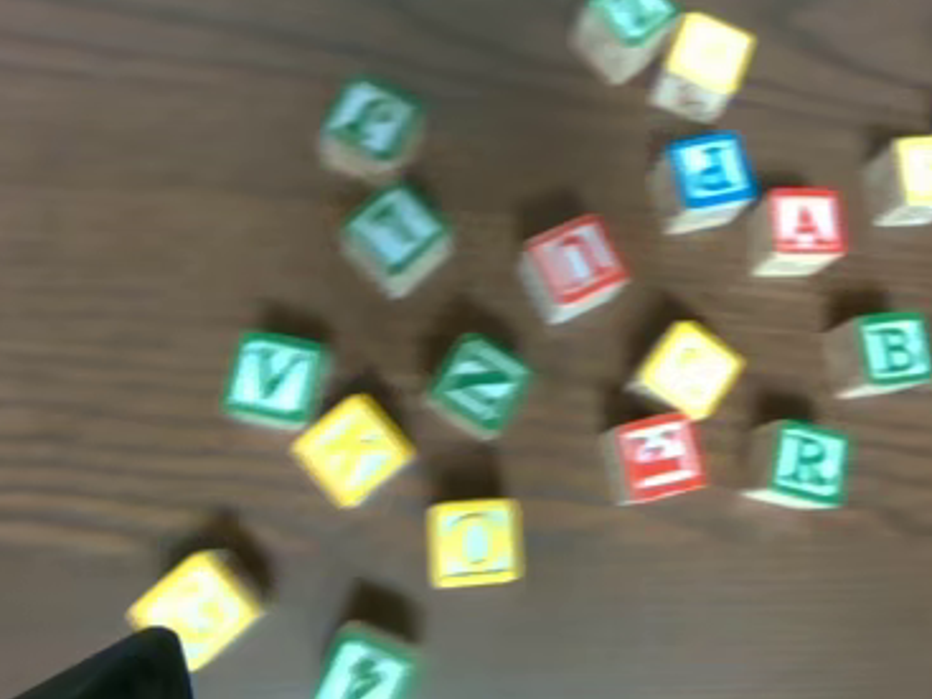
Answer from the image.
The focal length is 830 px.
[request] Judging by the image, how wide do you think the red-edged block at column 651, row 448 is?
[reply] ~3.4 centimetres.
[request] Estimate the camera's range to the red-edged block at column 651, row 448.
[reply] ~31.6 centimetres.
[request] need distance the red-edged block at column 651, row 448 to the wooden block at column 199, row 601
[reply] ~16.9 centimetres.
